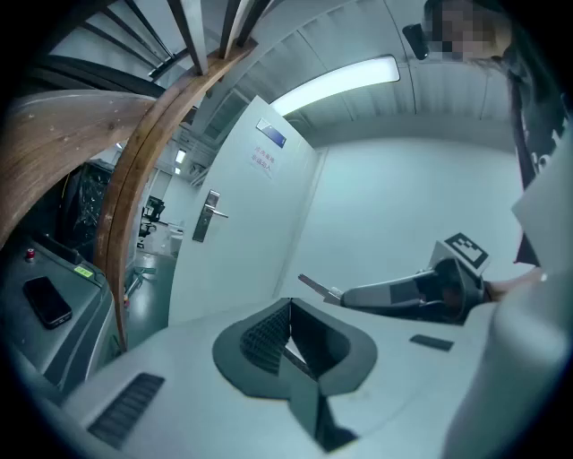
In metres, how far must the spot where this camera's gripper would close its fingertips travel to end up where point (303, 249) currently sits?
1.13

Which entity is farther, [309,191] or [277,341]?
[309,191]

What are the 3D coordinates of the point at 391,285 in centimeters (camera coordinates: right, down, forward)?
(10.3, 5.5, 11.0)

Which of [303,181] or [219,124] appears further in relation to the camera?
[219,124]

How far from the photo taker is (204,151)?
9.697 ft

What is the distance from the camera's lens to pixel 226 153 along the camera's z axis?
31.16 inches

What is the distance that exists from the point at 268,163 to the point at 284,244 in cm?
72.1

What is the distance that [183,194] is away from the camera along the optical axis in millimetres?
4458

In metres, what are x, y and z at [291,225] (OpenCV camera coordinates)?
(0.029, -0.045, 1.280)

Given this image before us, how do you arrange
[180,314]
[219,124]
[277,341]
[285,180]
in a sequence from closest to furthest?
[277,341] → [180,314] → [285,180] → [219,124]

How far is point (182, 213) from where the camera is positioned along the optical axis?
4548mm

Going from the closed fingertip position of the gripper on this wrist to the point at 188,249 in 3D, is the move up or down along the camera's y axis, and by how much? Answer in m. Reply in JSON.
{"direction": "down", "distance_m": 0.071}

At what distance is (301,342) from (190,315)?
1.15 meters

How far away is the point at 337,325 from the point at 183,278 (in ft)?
3.35

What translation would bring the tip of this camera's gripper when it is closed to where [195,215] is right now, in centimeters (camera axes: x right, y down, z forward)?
(-58.6, -14.5, 63.6)

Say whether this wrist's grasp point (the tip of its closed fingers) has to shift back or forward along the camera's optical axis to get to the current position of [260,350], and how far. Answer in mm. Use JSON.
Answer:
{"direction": "back", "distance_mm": 44}

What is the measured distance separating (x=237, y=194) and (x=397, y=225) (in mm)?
1155

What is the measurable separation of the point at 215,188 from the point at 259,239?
1.661 feet

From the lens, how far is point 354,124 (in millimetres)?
1220

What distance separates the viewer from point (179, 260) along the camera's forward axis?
0.71 meters

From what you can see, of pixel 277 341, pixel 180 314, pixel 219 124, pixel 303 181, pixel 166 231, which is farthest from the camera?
pixel 166 231

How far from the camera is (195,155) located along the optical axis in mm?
3216

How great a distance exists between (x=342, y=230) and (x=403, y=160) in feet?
2.60

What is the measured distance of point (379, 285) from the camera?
0.386ft

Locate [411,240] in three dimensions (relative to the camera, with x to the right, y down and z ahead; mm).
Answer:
(830, 71, 726)

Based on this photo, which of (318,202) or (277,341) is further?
(318,202)

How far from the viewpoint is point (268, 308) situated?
0.279ft
